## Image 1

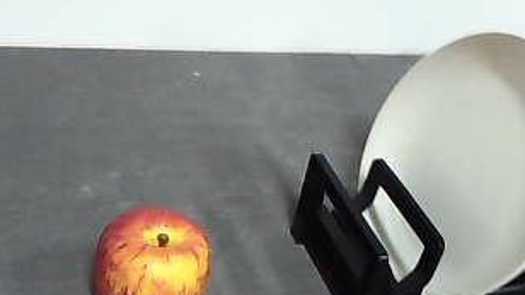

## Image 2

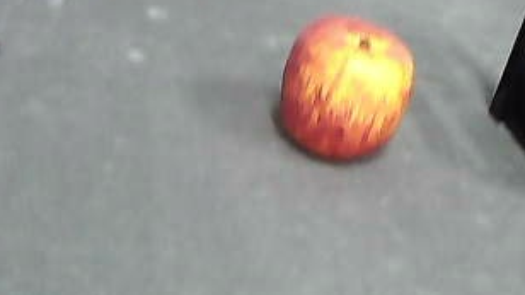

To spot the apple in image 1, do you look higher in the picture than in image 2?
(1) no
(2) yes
(1)
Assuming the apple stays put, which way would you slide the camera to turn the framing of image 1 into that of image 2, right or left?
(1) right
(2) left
(2)
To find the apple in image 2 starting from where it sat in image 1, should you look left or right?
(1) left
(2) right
(2)
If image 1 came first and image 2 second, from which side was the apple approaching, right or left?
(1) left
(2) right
(1)
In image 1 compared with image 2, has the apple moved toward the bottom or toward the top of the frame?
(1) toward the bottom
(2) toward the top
(1)
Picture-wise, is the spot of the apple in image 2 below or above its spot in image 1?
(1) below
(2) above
(2)
